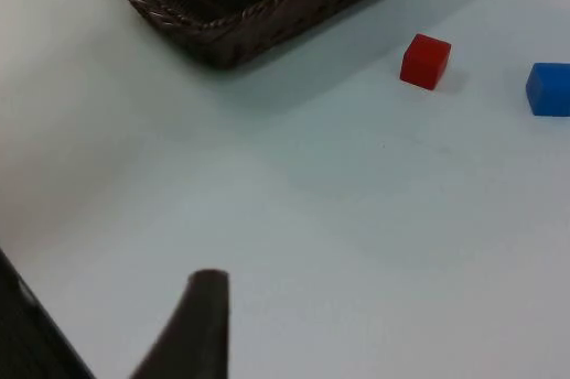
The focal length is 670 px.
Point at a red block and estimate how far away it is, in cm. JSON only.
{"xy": [427, 56], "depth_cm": 53.5}
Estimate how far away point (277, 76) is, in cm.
56.5
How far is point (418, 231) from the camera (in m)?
0.456
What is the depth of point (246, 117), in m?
0.535
